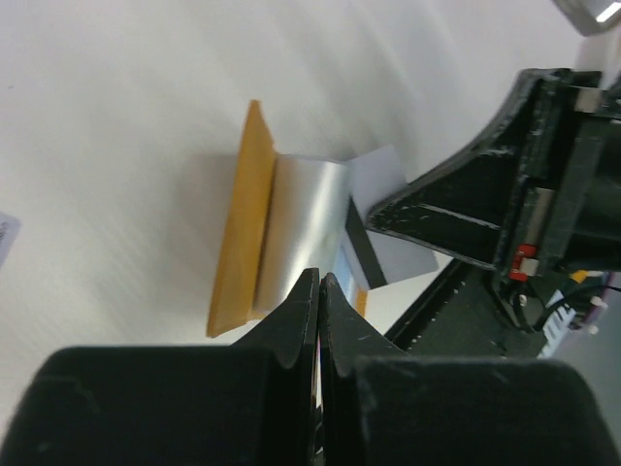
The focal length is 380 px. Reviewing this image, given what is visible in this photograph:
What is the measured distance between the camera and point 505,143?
186 mm

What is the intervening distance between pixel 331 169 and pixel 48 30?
0.161 meters

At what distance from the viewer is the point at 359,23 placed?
0.890ft

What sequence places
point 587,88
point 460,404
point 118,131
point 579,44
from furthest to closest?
point 579,44 → point 118,131 → point 587,88 → point 460,404

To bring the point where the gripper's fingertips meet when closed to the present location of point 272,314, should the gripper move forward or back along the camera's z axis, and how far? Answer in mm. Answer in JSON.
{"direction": "back", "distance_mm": 49}

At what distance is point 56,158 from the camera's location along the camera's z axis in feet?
0.621

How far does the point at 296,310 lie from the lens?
0.102 m

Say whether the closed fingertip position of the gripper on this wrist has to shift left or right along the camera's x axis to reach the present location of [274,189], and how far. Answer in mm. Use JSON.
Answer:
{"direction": "left", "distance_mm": 25}

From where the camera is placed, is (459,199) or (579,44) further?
(579,44)

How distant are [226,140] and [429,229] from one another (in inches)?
5.19

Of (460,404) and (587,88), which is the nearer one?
(460,404)

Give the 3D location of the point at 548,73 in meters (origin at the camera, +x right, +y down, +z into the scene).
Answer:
(0.104, -0.071, 0.167)

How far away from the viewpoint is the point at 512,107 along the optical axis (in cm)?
18.0

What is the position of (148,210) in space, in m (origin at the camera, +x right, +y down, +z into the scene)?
(-0.092, -0.013, 0.208)

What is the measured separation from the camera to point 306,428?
2.49 inches

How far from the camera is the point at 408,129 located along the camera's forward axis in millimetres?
289

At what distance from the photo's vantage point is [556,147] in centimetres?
17.3

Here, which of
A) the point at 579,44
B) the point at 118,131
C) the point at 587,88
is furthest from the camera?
the point at 579,44

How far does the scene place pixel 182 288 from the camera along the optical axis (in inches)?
8.47

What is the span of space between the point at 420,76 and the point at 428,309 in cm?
18.3

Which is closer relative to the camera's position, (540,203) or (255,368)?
(255,368)

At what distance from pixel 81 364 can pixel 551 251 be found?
19.9cm

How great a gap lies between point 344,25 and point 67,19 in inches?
6.68

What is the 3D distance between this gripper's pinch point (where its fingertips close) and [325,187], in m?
0.086

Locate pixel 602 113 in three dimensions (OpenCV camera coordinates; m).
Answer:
(0.115, -0.049, 0.151)

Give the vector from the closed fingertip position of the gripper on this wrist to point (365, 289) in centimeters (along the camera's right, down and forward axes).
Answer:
(3.3, 1.9, 11.0)

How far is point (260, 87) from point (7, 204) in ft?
0.489
